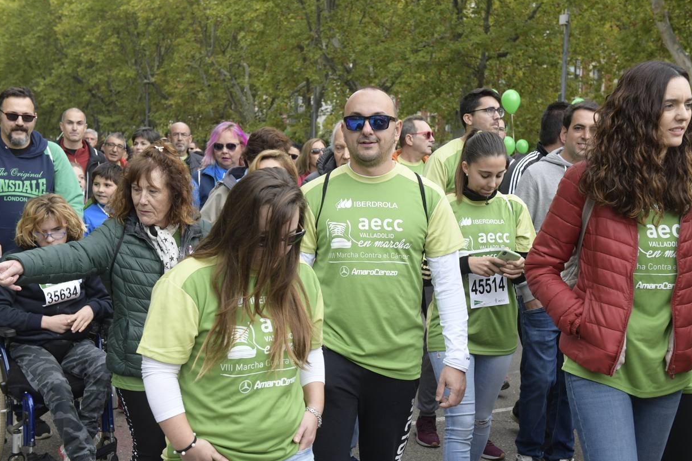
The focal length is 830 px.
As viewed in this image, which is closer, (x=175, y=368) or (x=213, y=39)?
(x=175, y=368)

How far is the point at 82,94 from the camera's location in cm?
4254

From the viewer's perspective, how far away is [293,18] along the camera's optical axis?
89.1 feet

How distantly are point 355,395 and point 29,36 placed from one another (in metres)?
42.3

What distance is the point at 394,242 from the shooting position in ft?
11.7

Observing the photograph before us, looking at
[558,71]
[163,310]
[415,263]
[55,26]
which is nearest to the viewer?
[163,310]

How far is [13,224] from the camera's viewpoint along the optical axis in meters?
6.11

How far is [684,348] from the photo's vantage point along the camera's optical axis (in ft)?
10.1

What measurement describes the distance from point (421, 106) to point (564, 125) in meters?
18.9

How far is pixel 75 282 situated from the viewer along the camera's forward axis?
5196mm

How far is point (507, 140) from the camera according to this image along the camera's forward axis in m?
12.4

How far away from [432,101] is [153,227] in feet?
65.6

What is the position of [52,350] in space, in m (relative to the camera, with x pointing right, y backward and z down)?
(-1.82, -5.15, 0.75)

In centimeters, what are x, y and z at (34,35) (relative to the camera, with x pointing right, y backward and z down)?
(-1554, -4162, -971)

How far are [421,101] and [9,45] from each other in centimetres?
2691

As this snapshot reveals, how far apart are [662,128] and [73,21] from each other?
38788 millimetres

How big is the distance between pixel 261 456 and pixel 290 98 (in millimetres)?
30035

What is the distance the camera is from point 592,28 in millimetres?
24044

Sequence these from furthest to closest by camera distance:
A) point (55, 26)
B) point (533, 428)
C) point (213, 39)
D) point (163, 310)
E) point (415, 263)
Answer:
1. point (55, 26)
2. point (213, 39)
3. point (533, 428)
4. point (415, 263)
5. point (163, 310)

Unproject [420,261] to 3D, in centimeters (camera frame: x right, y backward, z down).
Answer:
(33, -366, 14)

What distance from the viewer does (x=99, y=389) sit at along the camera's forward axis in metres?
4.97

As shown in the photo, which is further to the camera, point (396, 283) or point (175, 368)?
point (396, 283)

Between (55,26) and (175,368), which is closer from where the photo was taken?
(175,368)
